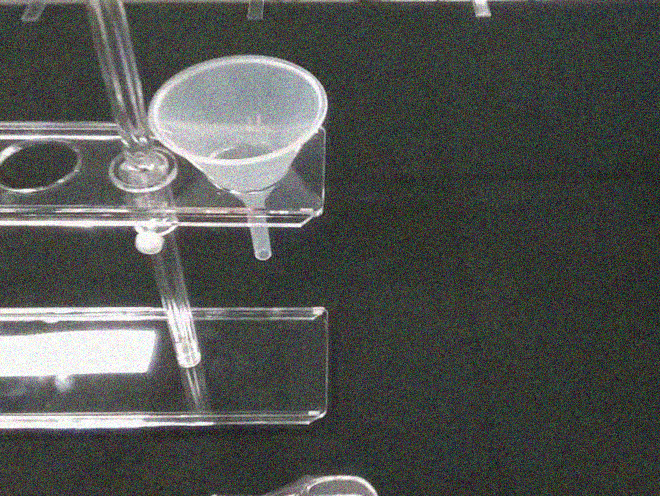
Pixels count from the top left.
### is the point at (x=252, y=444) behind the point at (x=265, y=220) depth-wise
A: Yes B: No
A

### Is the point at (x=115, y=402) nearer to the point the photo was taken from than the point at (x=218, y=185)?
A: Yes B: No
B

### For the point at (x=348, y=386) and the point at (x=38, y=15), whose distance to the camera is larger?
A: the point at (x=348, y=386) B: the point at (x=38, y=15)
B

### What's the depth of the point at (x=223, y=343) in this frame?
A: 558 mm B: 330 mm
A

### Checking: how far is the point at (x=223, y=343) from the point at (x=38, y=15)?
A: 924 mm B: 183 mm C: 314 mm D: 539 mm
D

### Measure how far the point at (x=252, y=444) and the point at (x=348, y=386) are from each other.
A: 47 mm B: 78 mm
B

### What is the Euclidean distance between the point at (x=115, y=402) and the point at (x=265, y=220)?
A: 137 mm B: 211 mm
B

